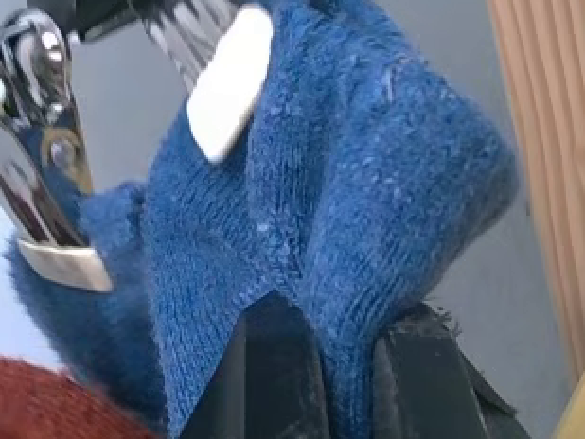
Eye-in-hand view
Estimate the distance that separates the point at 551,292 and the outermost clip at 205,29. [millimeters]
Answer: 302 millimeters
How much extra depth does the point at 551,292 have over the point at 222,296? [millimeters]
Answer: 277 millimeters
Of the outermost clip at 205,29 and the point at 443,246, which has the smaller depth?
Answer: The point at 443,246
